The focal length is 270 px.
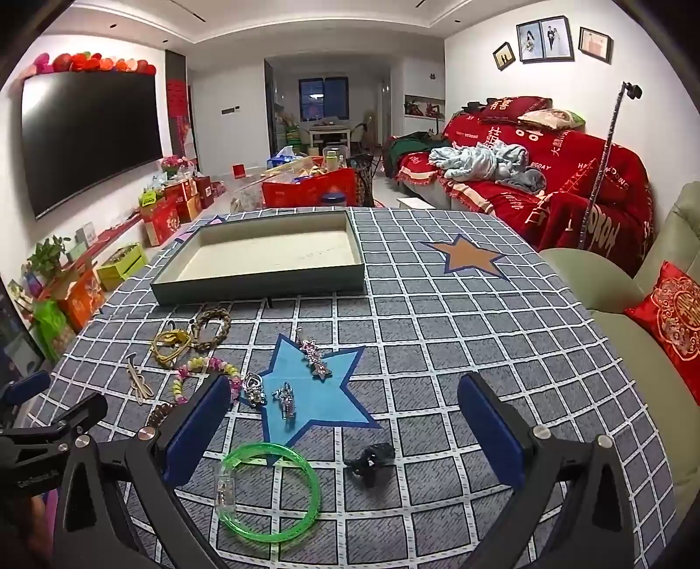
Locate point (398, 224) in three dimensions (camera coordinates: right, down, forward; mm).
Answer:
(111, -148, 512)

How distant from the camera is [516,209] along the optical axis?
957mm

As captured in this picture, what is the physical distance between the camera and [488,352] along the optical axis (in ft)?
0.79

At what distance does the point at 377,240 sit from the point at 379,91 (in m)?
5.86

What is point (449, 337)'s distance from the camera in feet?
0.85

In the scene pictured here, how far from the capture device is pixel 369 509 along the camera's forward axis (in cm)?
13.5

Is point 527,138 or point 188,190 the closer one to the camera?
point 527,138

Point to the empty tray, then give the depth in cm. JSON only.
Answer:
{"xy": [258, 287], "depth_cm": 31.5}

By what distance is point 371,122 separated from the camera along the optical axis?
4.82 metres

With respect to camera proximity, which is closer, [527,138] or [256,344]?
[256,344]

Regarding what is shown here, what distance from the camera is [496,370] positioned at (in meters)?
0.22

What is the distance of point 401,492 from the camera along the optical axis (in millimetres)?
143

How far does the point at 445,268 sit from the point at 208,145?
16.492 feet

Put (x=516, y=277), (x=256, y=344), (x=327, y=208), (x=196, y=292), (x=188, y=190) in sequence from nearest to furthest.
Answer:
(x=256, y=344) → (x=196, y=292) → (x=516, y=277) → (x=327, y=208) → (x=188, y=190)

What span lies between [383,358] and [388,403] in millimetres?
49

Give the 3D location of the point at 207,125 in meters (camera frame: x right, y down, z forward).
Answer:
(-2.405, -3.084, 3.597)

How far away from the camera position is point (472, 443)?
0.548ft

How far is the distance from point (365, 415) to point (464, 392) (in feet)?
0.39
